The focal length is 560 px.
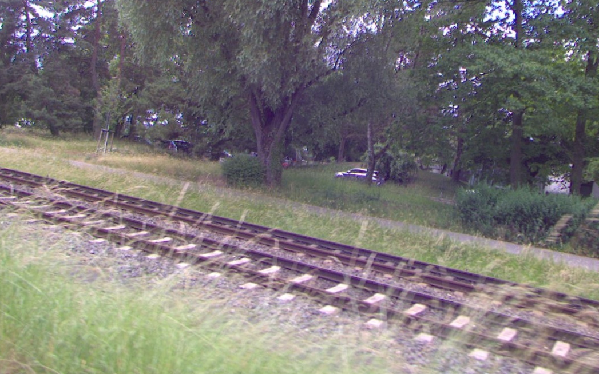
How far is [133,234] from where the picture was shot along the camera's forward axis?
11211 mm

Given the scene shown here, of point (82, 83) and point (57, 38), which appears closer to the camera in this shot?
point (57, 38)

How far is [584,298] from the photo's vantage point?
1223 cm

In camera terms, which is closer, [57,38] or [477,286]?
[477,286]

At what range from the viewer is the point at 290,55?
22.2 metres

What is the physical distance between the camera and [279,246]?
12021 mm

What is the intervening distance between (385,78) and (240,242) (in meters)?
16.1

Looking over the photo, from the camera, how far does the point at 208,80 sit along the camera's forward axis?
88.9 ft

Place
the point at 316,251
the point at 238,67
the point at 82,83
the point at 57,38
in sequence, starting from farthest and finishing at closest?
the point at 82,83
the point at 57,38
the point at 238,67
the point at 316,251

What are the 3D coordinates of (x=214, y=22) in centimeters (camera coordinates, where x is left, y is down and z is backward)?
(375, -705, -2512)

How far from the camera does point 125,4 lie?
24.3 m

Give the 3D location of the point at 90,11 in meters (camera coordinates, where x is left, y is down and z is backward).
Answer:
(17.19, -13.97, -46.94)

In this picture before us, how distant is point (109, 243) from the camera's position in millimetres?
9759

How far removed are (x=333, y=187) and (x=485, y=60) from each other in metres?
9.66

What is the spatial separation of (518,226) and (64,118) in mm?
32641

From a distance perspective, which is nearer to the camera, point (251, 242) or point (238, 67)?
point (251, 242)

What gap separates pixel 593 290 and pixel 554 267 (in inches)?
77.0

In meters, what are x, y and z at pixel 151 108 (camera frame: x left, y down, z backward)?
(10.02, -5.10, -38.66)

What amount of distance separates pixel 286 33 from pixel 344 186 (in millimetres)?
11796

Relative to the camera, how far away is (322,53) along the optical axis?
21.0m

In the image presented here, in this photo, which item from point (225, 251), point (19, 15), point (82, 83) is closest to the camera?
point (225, 251)

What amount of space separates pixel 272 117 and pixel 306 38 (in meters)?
6.75

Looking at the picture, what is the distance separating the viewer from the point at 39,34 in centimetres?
4110
